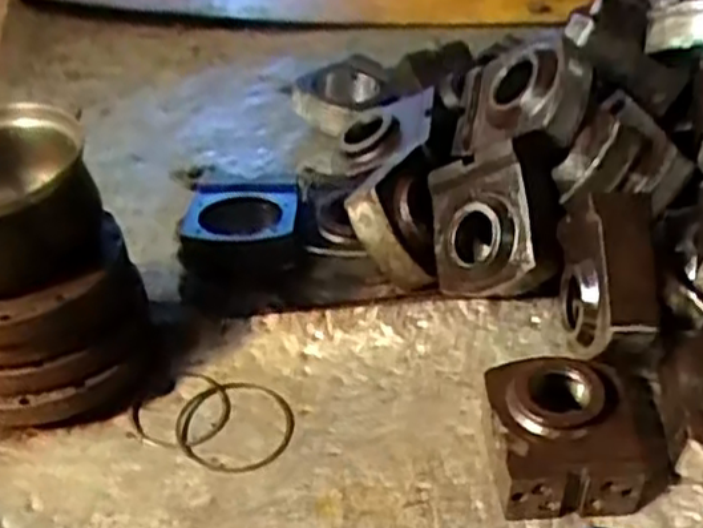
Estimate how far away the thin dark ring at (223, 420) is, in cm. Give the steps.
Edge pixels: (175, 424), (295, 424)
Real size: about 13.5 cm
Size in pixels = 295 - 175 = 120 px
Focal length: about 910 px
Depth = focal length * real size / size in pixels = 910 * 13.5 / 120 = 102.4 cm
